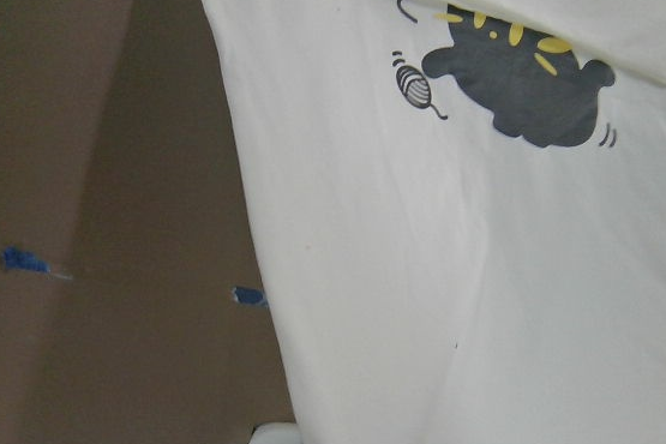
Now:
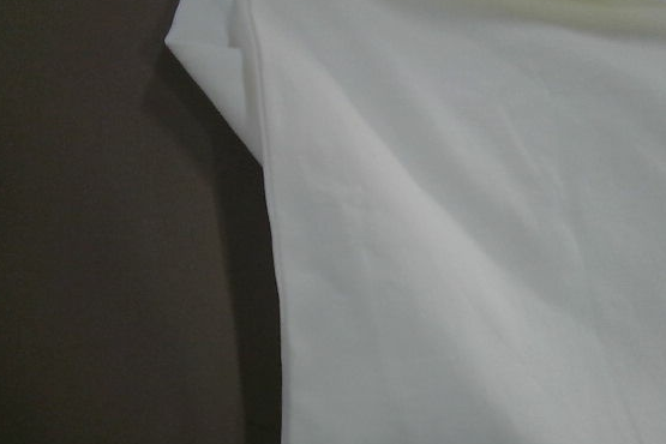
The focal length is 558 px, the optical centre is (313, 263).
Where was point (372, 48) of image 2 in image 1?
out of view
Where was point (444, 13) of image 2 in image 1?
out of view
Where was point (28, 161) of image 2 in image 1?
out of view
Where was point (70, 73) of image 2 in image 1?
out of view
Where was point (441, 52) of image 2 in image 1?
out of view
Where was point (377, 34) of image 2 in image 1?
out of view
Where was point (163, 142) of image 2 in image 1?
out of view
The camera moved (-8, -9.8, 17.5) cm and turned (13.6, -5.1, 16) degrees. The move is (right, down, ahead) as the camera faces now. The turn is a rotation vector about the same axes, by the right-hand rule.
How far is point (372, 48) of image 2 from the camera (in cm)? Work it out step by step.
Same point in image 1: out of view, so can't triangulate
Estimated depth ≈ 22.1 cm
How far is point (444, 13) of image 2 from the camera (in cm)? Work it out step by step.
Same point in image 1: out of view, so can't triangulate
Estimated depth ≈ 23.1 cm
